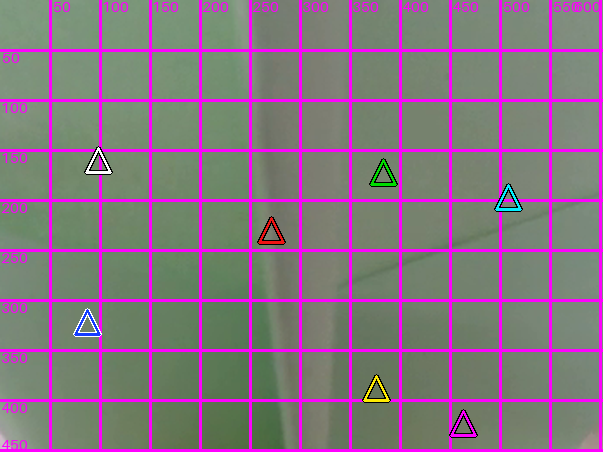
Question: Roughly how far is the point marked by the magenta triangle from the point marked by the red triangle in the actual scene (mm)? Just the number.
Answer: 37

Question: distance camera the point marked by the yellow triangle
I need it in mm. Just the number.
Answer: 87

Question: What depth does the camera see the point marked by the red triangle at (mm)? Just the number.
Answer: 89

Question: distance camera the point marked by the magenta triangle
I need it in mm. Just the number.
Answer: 92

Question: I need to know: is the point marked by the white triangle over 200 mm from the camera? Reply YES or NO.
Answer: NO

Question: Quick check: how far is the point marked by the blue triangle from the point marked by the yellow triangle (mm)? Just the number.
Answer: 40

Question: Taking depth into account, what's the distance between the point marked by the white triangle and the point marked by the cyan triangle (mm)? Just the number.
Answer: 52

